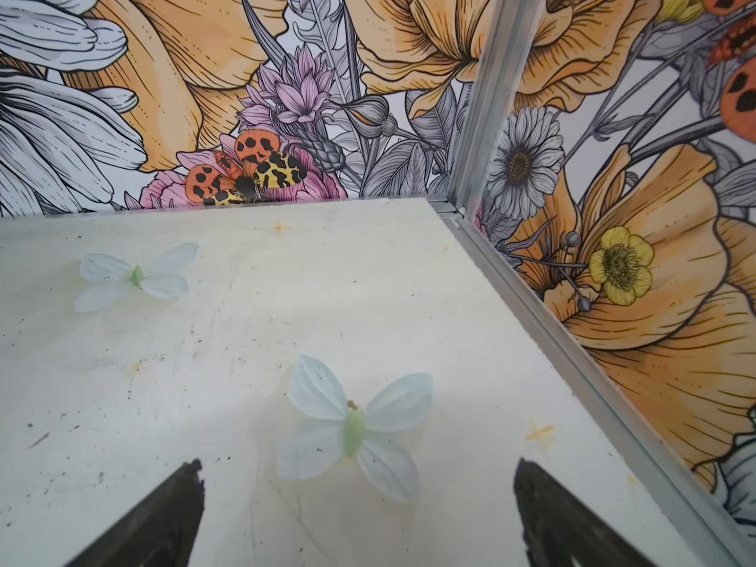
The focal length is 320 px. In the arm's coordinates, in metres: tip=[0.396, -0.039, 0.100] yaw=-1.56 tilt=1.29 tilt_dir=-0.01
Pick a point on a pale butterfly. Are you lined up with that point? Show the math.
Pale butterfly: at (355, 426)
Where the gripper would land if lowered vertically: (345, 558)
Offset right in the picture ≈ 0.006 m
Offset up in the picture ≈ 0.066 m
Picture right, in the arm's axes = (cos(yaw), sin(yaw)) = (cos(-1.56), sin(-1.56)) = (0.011, -1.000)
Picture up, in the arm's axes = (-sin(yaw), cos(yaw)) = (1.000, 0.011)
Move = offset right × picture right + offset up × picture up = 0.006 × (0.011, -1.000) + 0.066 × (1.000, 0.011) = (0.066, -0.005) m
New position = tip + move = (0.396, -0.039) + (0.066, -0.005) = (0.462, -0.044) m
Length of the move = √(0.066² + (-0.005)²) = 0.066 m
Lined up (within 0.02 m)? 0.066 ≥ 0.02, so no
